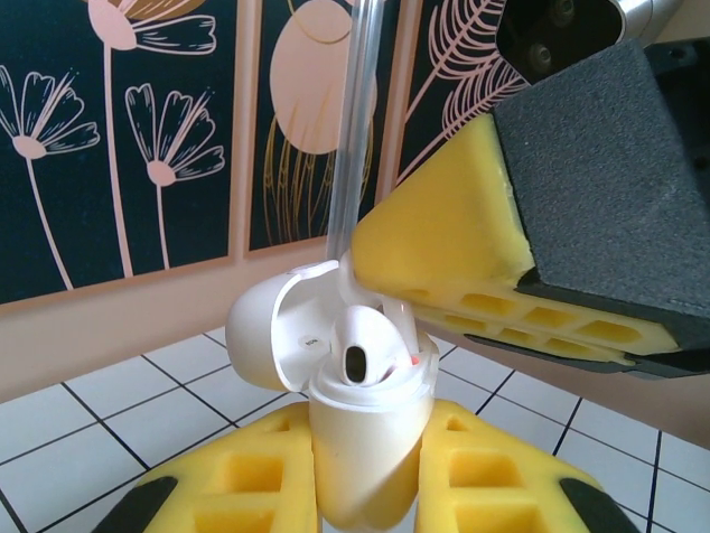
Q1. In this photo, does the surface at x=113, y=484 lie less than 30 inches from the point the shot was taken from? True or false?
A1. true

Q2. How far from the camera would you say the surface at x=544, y=246 is? Reply in plain English.
A2. The distance between the lens and the surface at x=544, y=246 is 2.9 inches.

Q3. Is the surface at x=585, y=420 less than 60 inches away from where the picture was taken? True or false?
A3. true

